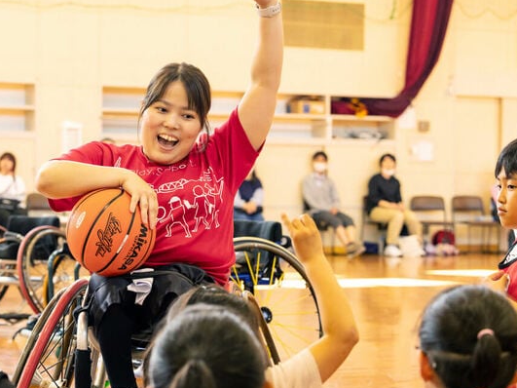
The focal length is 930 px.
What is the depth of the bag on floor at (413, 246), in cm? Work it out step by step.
Endpoints: (399, 246), (422, 246)
Actual size ≈ 28.0 cm
Apparent size = 422 − 399 = 23 px
Depth = focal length × actual size ÷ apparent size = 930 × 28.0 ÷ 23 = 1132.2 cm
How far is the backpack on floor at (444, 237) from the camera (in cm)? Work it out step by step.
Endpoints: (431, 237), (455, 237)
Actual size ≈ 29.1 cm
Apparent size = 455 − 431 = 24 px
Depth = focal length × actual size ÷ apparent size = 930 × 29.1 ÷ 24 = 1127.6 cm
